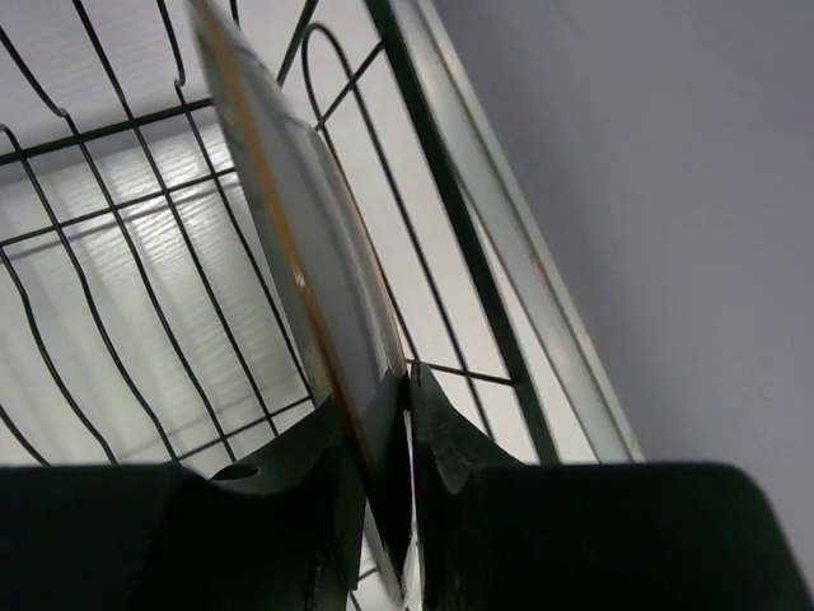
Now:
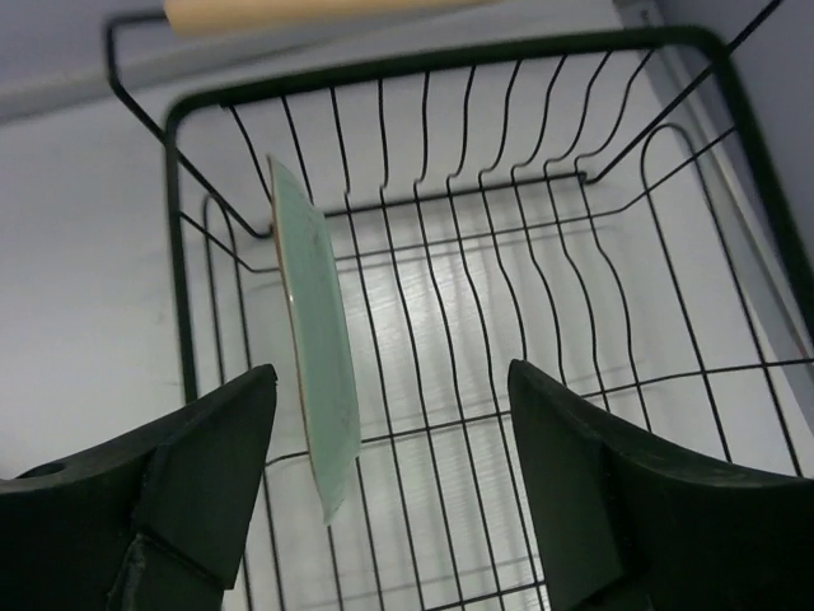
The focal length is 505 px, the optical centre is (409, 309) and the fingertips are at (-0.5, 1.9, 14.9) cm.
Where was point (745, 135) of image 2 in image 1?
[394, 58]
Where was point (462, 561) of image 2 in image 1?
out of view
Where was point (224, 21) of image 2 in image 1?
out of view
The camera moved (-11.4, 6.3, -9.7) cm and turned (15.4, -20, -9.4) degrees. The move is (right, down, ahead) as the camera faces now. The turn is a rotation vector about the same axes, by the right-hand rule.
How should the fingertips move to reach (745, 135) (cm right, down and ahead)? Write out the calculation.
Match in image 1: (394, 58)
Lens distortion: small
Corrected for the turn = (394, 58) rotated by (-15.4, 20, 9.4) degrees = (600, 216)
Disparity in x = 600 - 745 = -145 px
Pixels from centre = 600 - 409 = 191 px
Depth = (focal length * move right - pixels from centre * move ahead) / disparity = (505 * (-11.4) - 191 * (-9.7)) / (-145) = (-5757 - (-1852.7)) / (-145) = -3904.3 / (-145) = 26.9 cm
Right of the camera: about 18.2 cm
Down from the camera: about -9.4 cm
From the fingertips = (right, down, depth) - fingertips = (18.2, -9.4, 26.9) - (-0.5, 1.9, 14.9) = (18.7, -11.3, 12.0) cm
Between the fingers? no
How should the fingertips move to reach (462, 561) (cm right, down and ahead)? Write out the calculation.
Match in image 1: out of view, so can't triangulate
Depth: about 34.6 cm
Right of the camera: about 3.7 cm
Down from the camera: about 17.5 cm
From the fingertips = (right, down, depth) - fingertips = (3.7, 17.5, 34.6) - (-0.5, 1.9, 14.9) = (4.2, 15.6, 19.7) cm
Between the fingers? no
